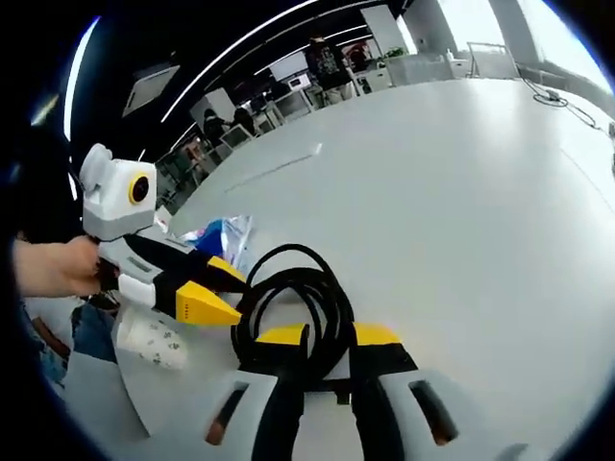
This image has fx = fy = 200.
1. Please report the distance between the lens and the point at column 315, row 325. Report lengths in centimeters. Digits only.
13.1
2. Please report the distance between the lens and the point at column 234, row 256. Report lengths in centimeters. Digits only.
21.5
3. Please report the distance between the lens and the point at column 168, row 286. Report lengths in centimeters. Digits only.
10.7
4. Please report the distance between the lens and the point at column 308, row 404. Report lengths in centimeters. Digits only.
9.9
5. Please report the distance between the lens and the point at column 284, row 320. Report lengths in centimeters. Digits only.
15.6
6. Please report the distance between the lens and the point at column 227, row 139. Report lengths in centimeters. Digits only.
263.9
